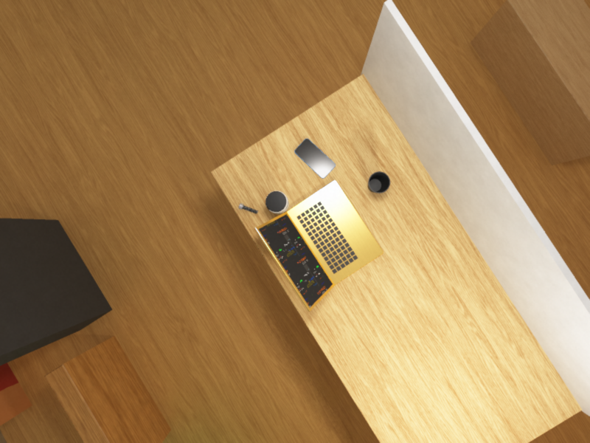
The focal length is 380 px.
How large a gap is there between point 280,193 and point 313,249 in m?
0.26

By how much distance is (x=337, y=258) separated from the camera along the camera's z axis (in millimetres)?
1470

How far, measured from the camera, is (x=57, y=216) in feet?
7.98

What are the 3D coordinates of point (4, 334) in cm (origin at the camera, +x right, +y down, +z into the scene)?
(-121.8, 47.4, 160.4)

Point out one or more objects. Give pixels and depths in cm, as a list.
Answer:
- jar [276, 202]: 138.4 cm
- laptop [319, 243]: 147.4 cm
- cup [378, 182]: 147.7 cm
- phone [315, 158]: 148.5 cm

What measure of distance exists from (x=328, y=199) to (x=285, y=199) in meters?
0.19

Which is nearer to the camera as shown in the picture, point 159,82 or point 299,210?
point 299,210

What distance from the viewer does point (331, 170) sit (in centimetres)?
148.2

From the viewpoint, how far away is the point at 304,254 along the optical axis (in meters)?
1.43

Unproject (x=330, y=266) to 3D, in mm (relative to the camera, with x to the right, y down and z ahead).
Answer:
(134, 171, 1470)

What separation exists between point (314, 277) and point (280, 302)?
1017 mm

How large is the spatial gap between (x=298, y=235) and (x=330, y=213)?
149 mm

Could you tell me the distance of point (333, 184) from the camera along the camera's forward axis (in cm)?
147.6

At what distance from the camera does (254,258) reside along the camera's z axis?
237.6 centimetres

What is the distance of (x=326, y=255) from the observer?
147.2 centimetres

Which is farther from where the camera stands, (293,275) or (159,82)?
(159,82)

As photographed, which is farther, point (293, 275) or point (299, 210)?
point (299, 210)

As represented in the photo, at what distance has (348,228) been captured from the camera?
1.47 m
